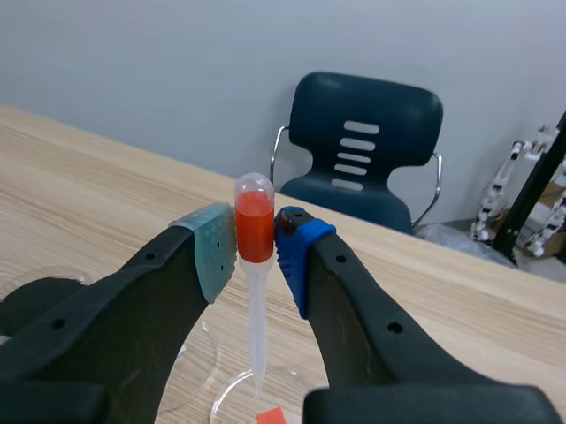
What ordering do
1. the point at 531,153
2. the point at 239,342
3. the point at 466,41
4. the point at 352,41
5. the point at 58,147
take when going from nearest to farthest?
the point at 239,342 < the point at 58,147 < the point at 352,41 < the point at 466,41 < the point at 531,153

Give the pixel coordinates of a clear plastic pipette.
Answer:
(257, 328)

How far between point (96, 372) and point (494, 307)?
1.497 ft

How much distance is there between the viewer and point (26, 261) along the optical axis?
0.377 m

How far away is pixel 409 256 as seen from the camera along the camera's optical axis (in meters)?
0.470

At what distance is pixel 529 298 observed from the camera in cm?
43.2

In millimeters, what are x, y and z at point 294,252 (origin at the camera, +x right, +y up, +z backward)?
(2, -12, -101)

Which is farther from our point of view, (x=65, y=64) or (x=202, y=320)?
(x=65, y=64)

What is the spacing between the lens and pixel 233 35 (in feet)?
3.136

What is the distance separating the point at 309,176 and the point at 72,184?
31.52 inches

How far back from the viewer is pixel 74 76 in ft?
3.022

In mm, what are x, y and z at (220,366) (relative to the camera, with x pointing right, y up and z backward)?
(-60, -139, -306)

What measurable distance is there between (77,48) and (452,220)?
5.474 ft

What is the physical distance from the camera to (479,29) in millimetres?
1094

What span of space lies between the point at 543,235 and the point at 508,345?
1.585 m

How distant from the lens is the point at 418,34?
1.063 m

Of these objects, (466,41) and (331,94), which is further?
(466,41)

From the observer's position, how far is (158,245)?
0.090m
